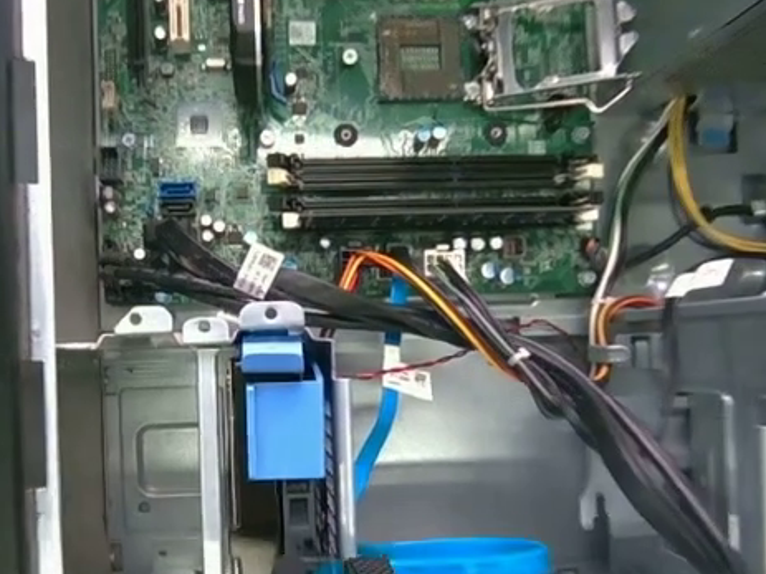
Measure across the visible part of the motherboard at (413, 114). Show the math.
Physical size: about 24.2 cm
Opposite edges: (100, 114), (591, 114)
Size in pixels = 591 - 100 = 491 px
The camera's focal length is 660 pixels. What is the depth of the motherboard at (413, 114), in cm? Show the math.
Distance = focal length * physical size / size in pixels = 660 * 24.2 / 491 = 32.5 cm
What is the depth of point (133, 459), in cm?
32.5
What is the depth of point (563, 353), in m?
0.33
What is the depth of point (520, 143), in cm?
32.5
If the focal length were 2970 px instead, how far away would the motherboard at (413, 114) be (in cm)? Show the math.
Distance = focal length * physical size / size in pixels = 2970 * 24.2 / 491 = 146.4 cm
